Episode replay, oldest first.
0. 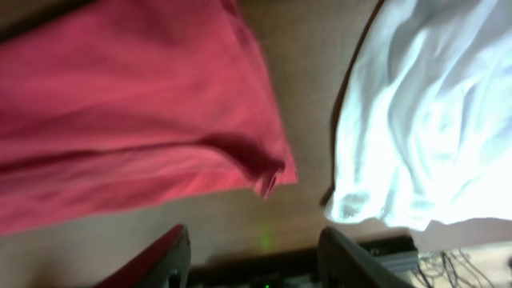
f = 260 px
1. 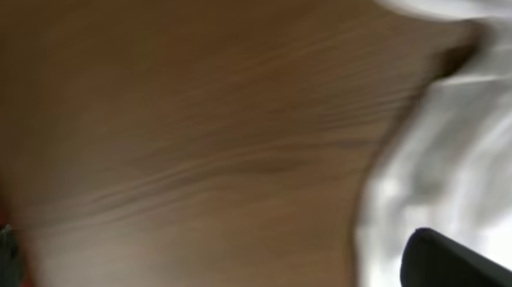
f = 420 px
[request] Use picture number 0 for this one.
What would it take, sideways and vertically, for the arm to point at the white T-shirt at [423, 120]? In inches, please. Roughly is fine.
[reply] 5 inches to the right and 0 inches up, then it's aligned.
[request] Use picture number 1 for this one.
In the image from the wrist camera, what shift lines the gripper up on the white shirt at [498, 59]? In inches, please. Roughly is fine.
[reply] Correction is 5 inches to the right and 0 inches up.
